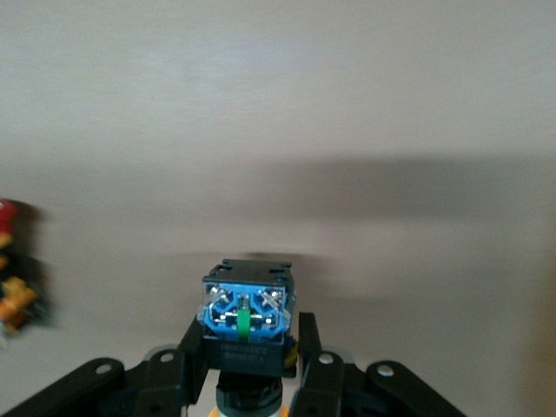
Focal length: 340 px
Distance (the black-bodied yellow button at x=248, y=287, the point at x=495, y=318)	13.6 cm.
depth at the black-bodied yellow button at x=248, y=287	12.8 cm.
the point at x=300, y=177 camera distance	16.8 cm.
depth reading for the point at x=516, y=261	16.6 cm.
